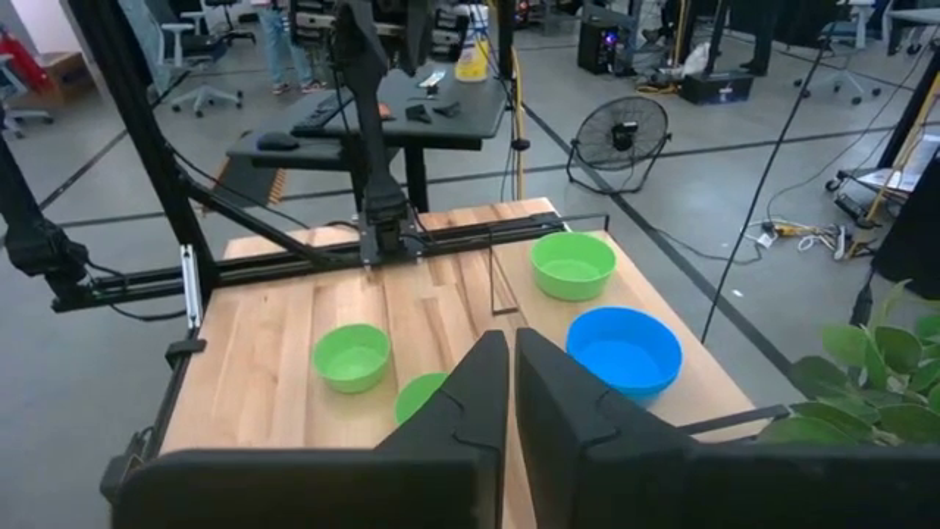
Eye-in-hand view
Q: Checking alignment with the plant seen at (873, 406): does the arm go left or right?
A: right
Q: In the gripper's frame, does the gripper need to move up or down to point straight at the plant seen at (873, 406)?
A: Go down.
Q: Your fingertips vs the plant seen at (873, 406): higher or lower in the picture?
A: In the picture, the fingertips appear higher than the plant seen at (873, 406).
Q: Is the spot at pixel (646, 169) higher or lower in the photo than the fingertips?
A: In the photo, the spot at pixel (646, 169) appears higher than the fingertips.
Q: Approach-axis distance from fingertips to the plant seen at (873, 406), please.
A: Around 119mm to go.
